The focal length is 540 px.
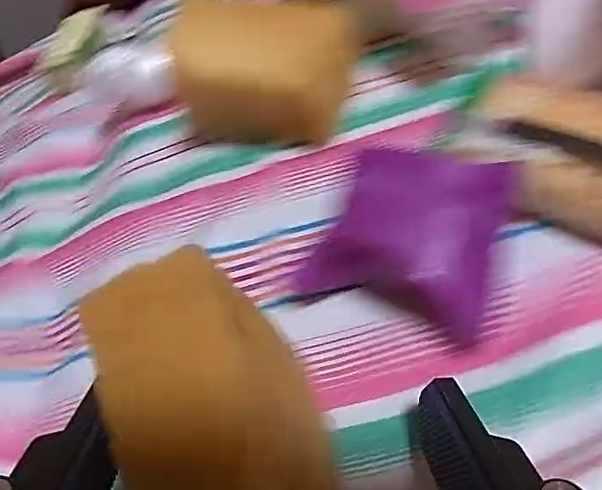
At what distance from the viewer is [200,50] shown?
0.210m

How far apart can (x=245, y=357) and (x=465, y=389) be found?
6.6cm

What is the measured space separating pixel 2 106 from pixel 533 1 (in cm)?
43.4

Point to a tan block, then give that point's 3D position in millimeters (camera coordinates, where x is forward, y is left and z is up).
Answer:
(214, 426), at (96, 16, -34)

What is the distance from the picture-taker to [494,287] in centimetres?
15.3

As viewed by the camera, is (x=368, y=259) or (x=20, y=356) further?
(x=20, y=356)

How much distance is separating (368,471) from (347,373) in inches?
1.21

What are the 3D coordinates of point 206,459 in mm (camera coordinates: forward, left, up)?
(95, 18, -40)

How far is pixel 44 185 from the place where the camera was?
295 mm

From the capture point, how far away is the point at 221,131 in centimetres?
22.7

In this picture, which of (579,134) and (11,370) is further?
(11,370)

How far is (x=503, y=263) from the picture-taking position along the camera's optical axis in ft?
0.515

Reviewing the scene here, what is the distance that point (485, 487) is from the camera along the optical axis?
0.256ft

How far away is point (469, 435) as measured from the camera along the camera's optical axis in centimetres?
9.3

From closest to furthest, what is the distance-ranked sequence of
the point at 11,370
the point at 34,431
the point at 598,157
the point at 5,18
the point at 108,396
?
1. the point at 108,396
2. the point at 598,157
3. the point at 34,431
4. the point at 11,370
5. the point at 5,18

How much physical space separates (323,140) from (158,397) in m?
0.146

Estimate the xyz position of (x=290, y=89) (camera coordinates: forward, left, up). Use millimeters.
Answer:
(197, 4, 59)

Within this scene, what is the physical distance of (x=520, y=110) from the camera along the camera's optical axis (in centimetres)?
15.8
